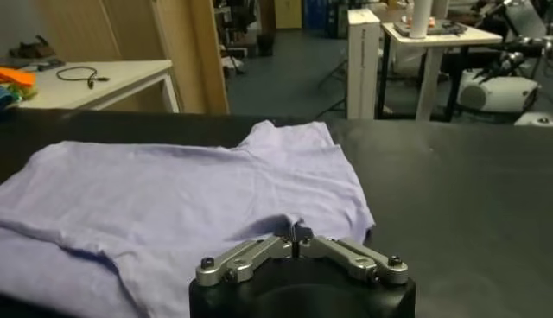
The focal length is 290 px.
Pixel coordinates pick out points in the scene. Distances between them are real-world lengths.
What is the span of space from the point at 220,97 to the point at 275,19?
5.70 meters

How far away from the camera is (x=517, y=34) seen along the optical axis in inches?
81.60

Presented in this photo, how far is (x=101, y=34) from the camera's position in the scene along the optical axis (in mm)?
2075

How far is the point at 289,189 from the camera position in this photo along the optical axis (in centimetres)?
36.2

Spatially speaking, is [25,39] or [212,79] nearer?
[212,79]

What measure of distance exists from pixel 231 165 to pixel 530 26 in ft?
8.69

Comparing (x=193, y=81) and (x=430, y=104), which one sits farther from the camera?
(x=193, y=81)

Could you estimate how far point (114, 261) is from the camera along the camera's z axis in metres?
0.27

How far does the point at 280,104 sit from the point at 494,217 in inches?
105.18

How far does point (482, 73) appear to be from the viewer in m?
1.74

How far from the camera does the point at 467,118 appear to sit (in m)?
2.27

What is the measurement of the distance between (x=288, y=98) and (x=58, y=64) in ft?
6.78

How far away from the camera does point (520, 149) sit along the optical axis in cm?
42.3

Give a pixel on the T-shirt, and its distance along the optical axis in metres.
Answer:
(173, 203), 0.361 metres

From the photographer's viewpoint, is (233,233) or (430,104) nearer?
(233,233)

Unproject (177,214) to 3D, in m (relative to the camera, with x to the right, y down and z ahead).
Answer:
(-0.121, 0.061, 0.343)

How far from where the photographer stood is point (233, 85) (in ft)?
11.77

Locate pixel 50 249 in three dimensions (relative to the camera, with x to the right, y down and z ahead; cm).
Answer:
(-24.3, 9.1, 30.1)
